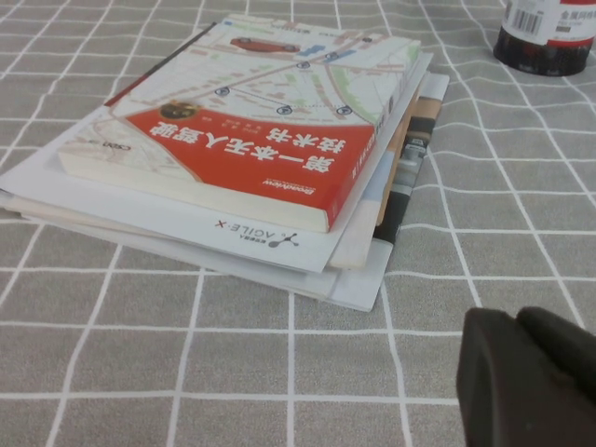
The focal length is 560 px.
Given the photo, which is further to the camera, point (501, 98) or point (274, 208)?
point (501, 98)

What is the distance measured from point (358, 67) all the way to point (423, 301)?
0.22 meters

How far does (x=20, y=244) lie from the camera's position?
0.32 metres

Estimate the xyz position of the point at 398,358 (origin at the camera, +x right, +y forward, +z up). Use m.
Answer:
(0.050, 0.267, -0.060)

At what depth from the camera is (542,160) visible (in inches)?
15.89

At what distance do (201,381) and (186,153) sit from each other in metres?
0.15

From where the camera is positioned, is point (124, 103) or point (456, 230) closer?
point (456, 230)

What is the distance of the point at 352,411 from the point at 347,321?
5.0cm

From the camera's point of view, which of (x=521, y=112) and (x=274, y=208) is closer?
(x=274, y=208)

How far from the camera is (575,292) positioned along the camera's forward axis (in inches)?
11.97

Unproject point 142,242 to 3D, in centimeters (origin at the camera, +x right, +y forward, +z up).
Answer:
(-8.5, 32.1, -0.6)

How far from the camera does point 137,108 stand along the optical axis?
1.269 ft

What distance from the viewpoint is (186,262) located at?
31.4 centimetres

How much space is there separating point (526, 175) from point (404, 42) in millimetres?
164

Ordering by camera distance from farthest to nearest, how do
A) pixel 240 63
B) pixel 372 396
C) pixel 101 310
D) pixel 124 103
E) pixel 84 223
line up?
pixel 240 63, pixel 124 103, pixel 84 223, pixel 101 310, pixel 372 396

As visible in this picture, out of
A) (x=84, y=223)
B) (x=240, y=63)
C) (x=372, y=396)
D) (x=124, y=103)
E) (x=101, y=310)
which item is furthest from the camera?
(x=240, y=63)

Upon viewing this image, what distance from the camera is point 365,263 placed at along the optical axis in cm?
29.4

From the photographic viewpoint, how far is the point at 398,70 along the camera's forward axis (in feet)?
1.43

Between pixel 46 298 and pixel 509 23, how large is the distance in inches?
17.94

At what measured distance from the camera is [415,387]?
0.26m

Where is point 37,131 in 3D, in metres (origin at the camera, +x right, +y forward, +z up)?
(-0.188, 0.421, 0.074)

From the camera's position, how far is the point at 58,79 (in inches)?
19.19

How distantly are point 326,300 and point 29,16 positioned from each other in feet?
1.65
